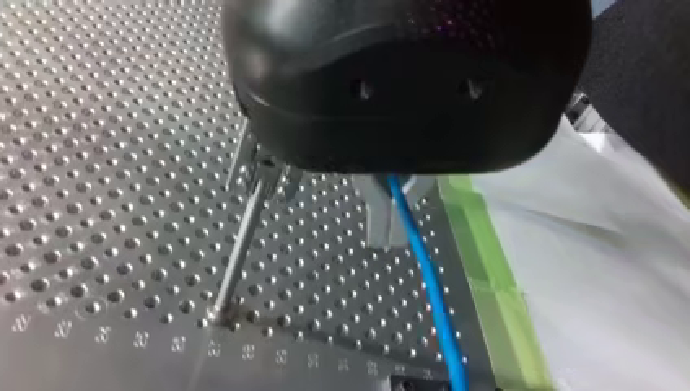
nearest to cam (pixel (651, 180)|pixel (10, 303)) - pixel (10, 303)
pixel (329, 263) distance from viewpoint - 36.7 centimeters
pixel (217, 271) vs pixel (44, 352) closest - pixel (44, 352)
